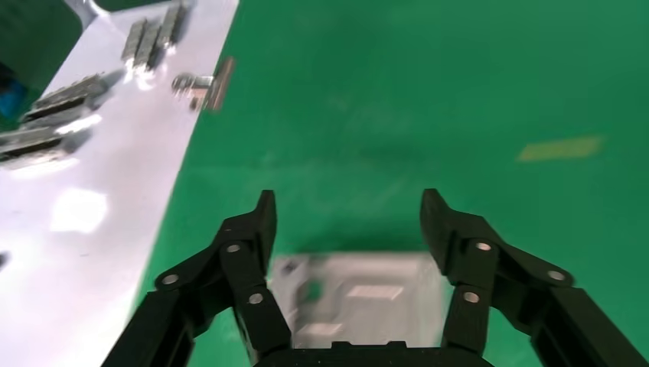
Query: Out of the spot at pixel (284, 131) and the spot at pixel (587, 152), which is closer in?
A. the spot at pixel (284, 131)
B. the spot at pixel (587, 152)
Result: B
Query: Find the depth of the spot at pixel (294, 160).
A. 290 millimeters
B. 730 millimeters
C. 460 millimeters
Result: A
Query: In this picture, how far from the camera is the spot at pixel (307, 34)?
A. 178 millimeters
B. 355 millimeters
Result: B
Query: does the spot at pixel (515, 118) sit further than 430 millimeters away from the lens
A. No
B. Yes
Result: A
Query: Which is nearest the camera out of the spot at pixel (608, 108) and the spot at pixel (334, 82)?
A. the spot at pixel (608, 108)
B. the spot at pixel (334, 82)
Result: A
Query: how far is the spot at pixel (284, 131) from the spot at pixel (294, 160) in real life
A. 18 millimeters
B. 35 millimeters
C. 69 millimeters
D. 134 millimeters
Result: B
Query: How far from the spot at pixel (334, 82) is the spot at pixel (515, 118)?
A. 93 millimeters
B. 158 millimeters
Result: B
